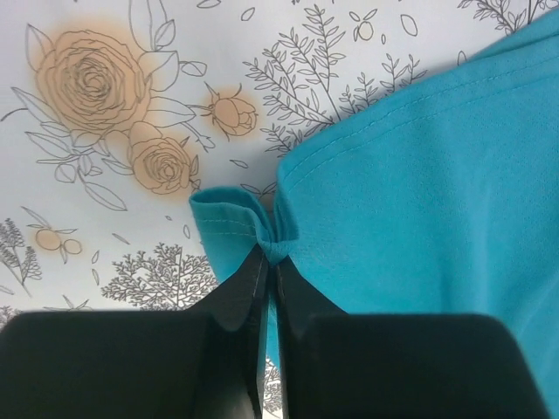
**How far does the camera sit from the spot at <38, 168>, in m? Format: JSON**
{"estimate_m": 0.147}

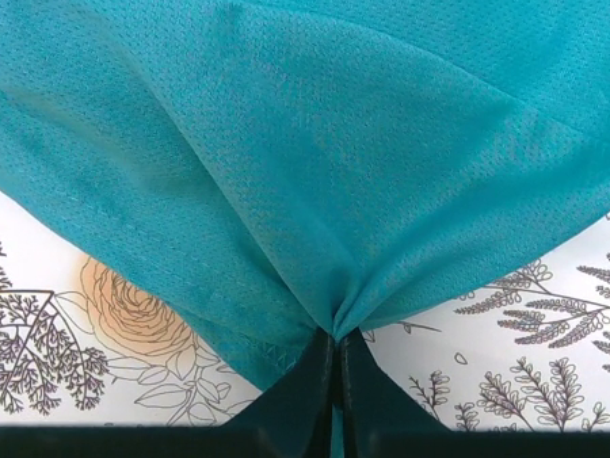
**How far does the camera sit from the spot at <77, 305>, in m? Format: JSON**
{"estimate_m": 0.164}

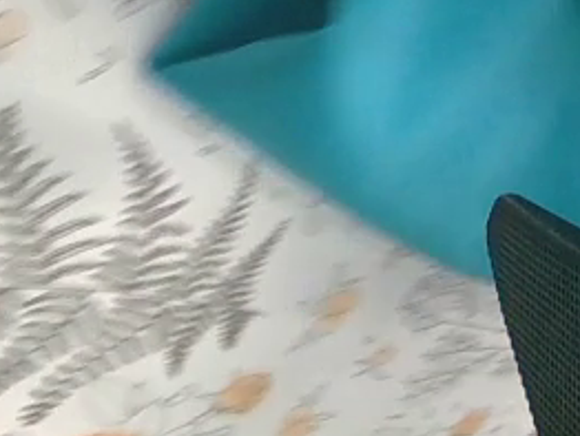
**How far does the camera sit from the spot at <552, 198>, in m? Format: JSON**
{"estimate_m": 0.281}

